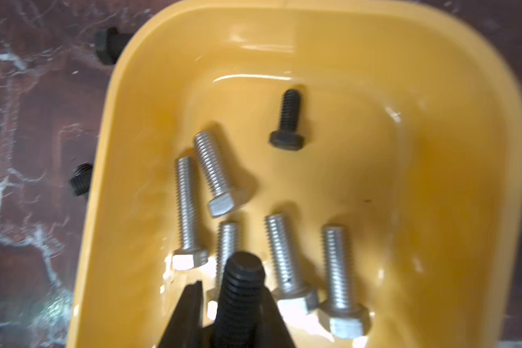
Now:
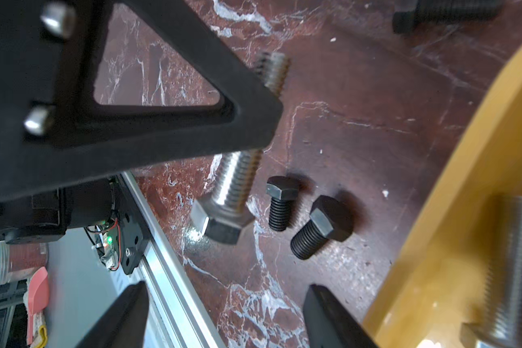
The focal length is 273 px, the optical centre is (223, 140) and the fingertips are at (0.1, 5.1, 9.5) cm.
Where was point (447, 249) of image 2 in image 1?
[157, 206]
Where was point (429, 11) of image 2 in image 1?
[117, 50]
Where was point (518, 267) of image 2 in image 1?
[185, 201]
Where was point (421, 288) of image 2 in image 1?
[150, 240]
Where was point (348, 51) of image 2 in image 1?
[87, 81]
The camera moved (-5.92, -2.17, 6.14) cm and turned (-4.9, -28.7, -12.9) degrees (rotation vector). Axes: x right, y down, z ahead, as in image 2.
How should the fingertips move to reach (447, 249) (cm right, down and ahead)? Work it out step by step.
Match in image 1: (157, 206)
Lens distortion: small
Corrected for the turn = (157, 206) rotated by (4.9, 28.7, 12.9) degrees = (285, 181)
Parallax in x = 285 − 447 = -162 px
Pixels from centre = 285 − 223 = 62 px
Depth = (focal length × move right − pixels from centre × move ahead) ÷ parallax = (273 × (-5.92) − 62 × 6.14) ÷ (-162) = (-1616.16 − 380.68) ÷ (-162) = -1996.84 ÷ (-162) = 12.3 cm
Right of the camera ≈ 10.1 cm
Down from the camera ≈ 4.6 cm
Offset = (right, down, depth) − fingertips = (10.1, 4.6, 12.3) − (0.1, 5.1, 9.5) = (10.0, -0.5, 2.8) cm
Between the fingers? no
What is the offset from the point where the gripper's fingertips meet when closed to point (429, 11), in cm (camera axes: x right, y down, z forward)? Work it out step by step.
Match in image 1: (117, 50)
Lens distortion: small
Corrected for the turn = (117, 50) rotated by (4.9, 28.7, 12.9) degrees = (282, 22)
Parallax in x = 282 − 429 = -147 px
Pixels from centre = 282 − 223 = 59 px
Depth = (focal length × move right − pixels from centre × move ahead) ÷ parallax = (273 × (-5.92) − 59 × 6.14) ÷ (-147) = (-1616.16 − 362.26) ÷ (-147) = -1978.42 ÷ (-147) = 13.5 cm
Right of the camera ≈ 10.2 cm
Down from the camera ≈ -6.0 cm
Offset = (right, down, depth) − fingertips = (10.2, -6.0, 13.5) − (0.1, 5.1, 9.5) = (10.1, -11.1, 4.0) cm
Between the fingers? no
